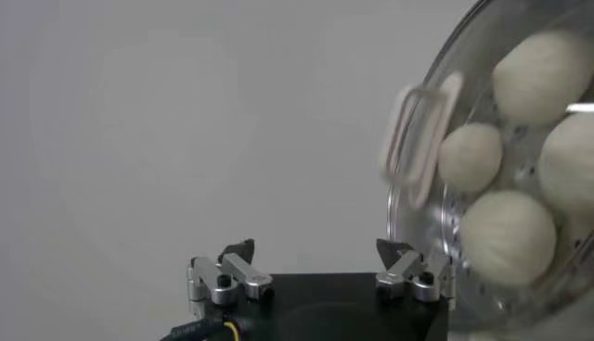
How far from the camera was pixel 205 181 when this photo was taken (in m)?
0.60

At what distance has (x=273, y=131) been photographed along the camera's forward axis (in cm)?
58.8

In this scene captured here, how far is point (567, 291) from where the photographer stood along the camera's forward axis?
0.22 metres

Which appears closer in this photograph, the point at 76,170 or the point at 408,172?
the point at 408,172

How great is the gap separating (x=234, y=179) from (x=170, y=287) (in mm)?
267

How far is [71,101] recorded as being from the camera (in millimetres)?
580

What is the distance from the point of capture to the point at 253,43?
22.33 inches

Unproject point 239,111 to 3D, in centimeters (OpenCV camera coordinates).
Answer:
(-11.5, -11.8, 58.4)

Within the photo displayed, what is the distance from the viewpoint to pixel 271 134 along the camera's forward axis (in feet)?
1.93

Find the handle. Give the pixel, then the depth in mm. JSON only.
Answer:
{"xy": [418, 140], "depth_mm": 397}

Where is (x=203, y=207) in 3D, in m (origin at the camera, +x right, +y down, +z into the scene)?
(-0.192, 0.067, 0.607)

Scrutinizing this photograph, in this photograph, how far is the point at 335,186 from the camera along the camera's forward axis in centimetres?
60.2

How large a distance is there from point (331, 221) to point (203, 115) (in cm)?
32.4

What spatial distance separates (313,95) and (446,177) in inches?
12.42

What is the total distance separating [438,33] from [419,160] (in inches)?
12.12

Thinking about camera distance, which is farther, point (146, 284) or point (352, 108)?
point (146, 284)

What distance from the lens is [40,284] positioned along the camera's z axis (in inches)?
24.59
